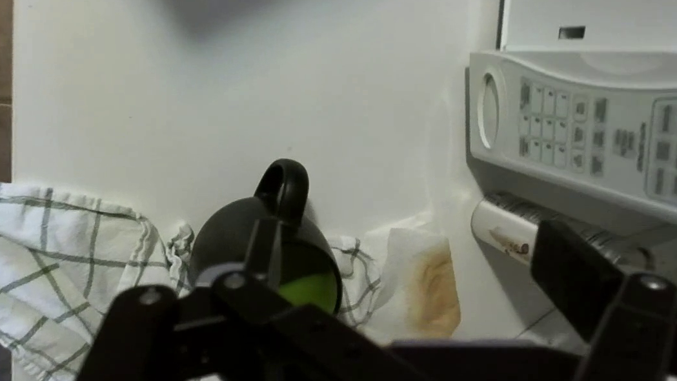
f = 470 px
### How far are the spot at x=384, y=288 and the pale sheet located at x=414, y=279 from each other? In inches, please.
Roughly 1.4 in.

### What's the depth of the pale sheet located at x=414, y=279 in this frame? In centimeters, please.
Roughly 46.6 cm.

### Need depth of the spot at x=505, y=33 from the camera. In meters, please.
Roughly 0.426 m.

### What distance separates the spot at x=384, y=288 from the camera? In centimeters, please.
Roughly 44.9 cm.

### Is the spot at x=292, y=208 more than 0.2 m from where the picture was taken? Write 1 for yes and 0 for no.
1

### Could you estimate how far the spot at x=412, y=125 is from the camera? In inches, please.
Roughly 17.1 in.

